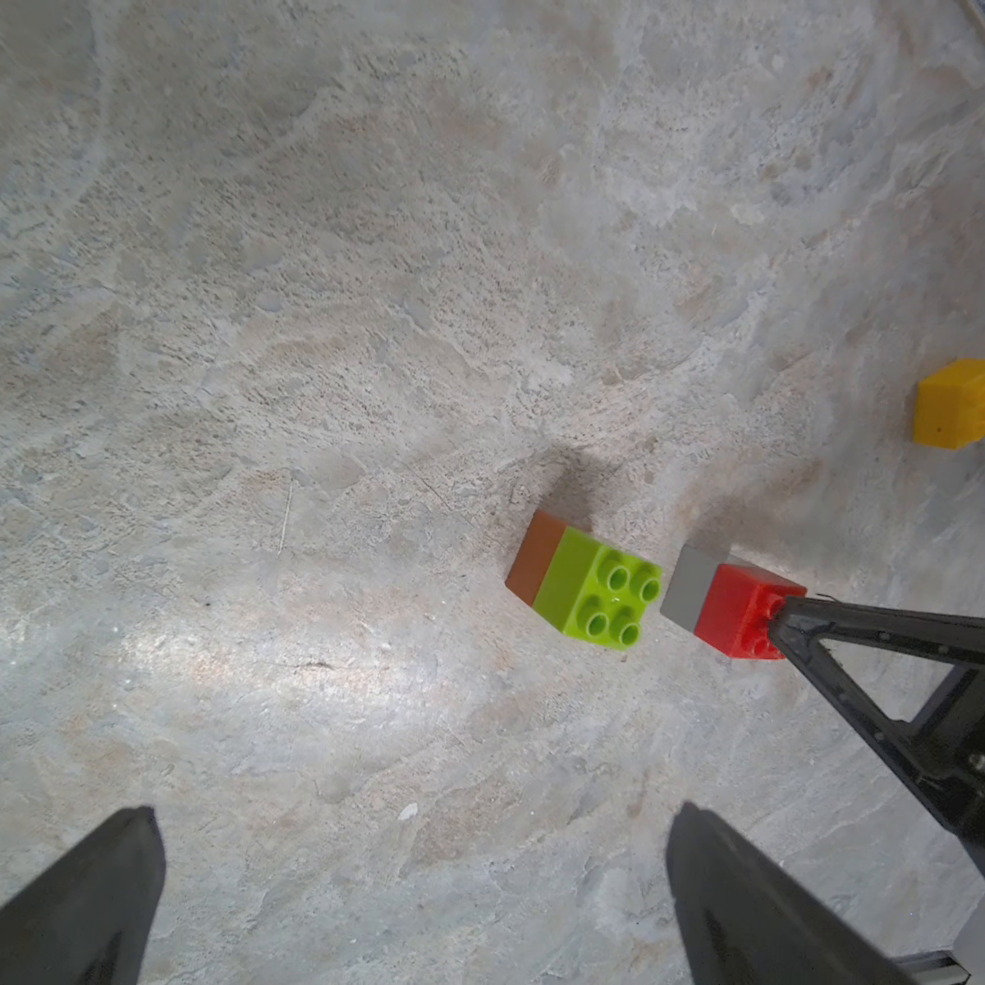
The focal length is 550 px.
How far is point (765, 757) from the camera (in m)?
0.320
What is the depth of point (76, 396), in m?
0.143
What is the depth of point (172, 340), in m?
0.148
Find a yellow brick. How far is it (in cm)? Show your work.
Position in the image: (960, 412)
Edge pixels: (961, 446), (967, 359)
Apparent size = sqrt((967 - 961)^2 + (446 - 359)^2) = 87 px
True size ≈ 4.0 cm
Distance from the camera = focal length * true size / apparent size = 550 * 4.0 / 87 = 25.3 cm
